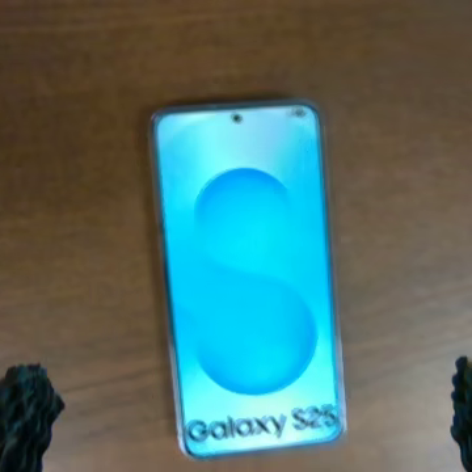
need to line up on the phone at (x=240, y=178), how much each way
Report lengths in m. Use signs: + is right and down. [-0.007, -0.016]
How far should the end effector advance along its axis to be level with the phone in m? 0.098
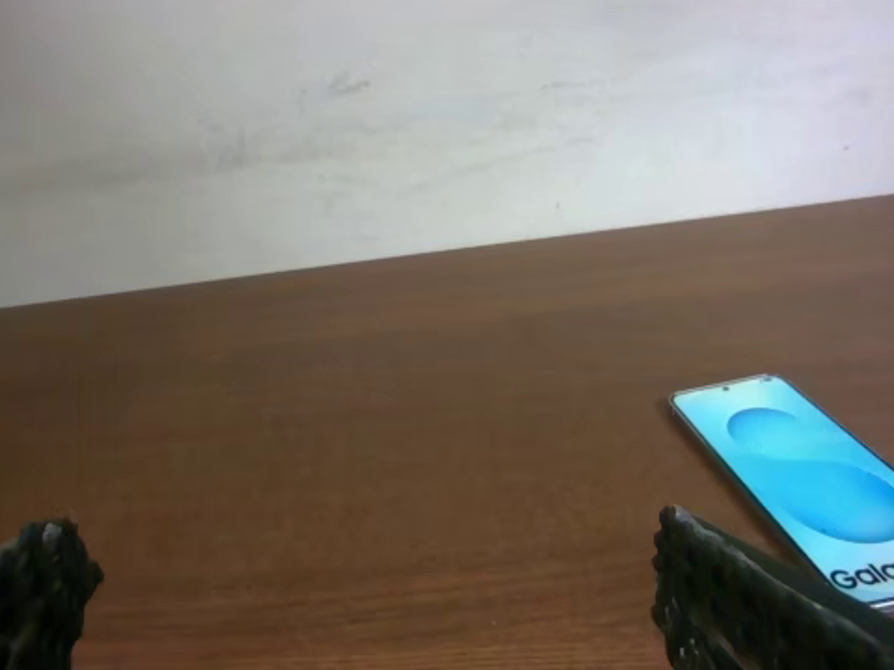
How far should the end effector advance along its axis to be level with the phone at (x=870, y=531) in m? 0.129
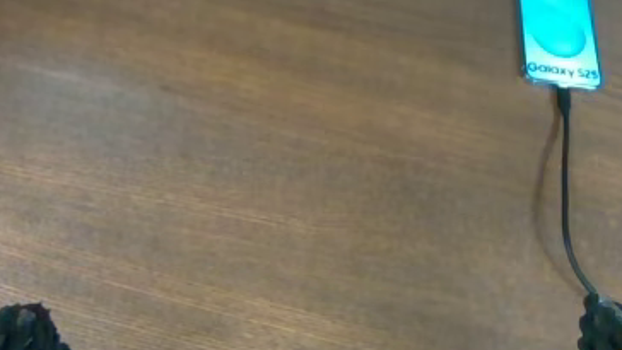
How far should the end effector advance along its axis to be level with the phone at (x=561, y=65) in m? 0.383
